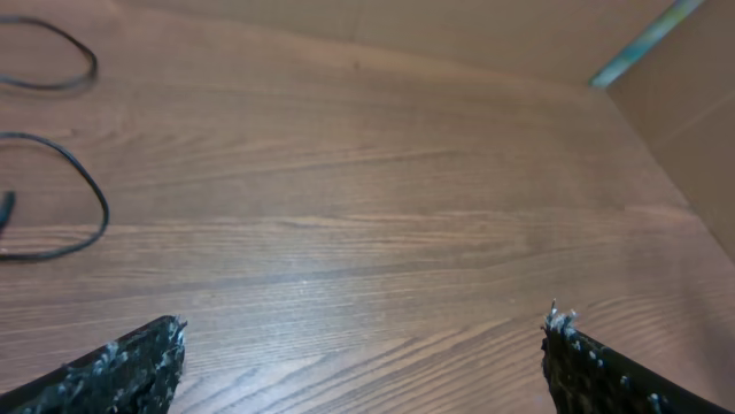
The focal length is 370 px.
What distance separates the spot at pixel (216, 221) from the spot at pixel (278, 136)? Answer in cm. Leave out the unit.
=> 15.5
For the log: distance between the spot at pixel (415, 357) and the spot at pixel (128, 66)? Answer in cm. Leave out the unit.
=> 51.3
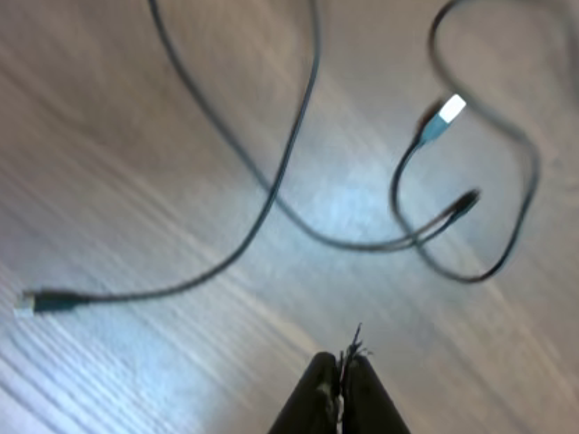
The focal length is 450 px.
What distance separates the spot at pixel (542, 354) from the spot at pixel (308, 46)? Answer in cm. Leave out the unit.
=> 36.9
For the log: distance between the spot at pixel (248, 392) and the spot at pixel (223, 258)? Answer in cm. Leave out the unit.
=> 12.5
